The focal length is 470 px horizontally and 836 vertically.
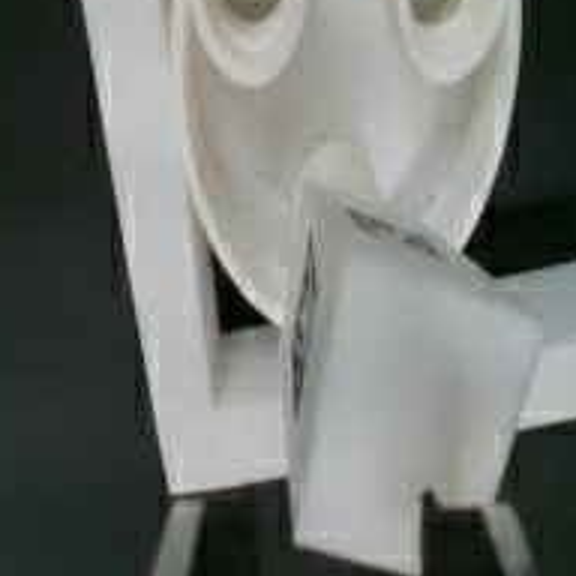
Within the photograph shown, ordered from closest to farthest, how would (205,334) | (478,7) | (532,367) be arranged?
1. (532,367)
2. (478,7)
3. (205,334)

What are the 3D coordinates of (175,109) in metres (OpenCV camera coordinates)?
(-0.033, -0.029, 0.140)

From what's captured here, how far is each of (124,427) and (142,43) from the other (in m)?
0.104

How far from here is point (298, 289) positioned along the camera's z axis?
0.118 m

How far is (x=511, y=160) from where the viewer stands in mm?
179

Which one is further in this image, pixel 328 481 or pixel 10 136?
pixel 10 136

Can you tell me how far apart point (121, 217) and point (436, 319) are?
104 millimetres

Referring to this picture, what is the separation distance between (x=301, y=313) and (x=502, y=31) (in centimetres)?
8.6

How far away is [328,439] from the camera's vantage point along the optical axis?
0.085 m

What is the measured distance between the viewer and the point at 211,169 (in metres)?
0.159

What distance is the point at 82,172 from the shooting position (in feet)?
0.568

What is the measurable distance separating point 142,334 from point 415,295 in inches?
4.27

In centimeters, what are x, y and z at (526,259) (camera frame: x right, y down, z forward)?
(9.8, -0.7, 19.1)

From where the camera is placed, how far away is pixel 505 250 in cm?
18.9

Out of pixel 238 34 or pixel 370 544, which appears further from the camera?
pixel 238 34

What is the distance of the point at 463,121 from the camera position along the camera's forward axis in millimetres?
165

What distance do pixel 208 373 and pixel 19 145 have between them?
79 mm

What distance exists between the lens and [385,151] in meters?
0.171

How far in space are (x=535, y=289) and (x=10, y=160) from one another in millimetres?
198

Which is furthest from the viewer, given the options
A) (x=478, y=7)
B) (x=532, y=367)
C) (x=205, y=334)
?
(x=205, y=334)

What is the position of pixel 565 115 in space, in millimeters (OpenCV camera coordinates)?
(105, -37, 175)

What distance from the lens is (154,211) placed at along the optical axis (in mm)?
148

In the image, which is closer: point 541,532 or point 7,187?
point 7,187
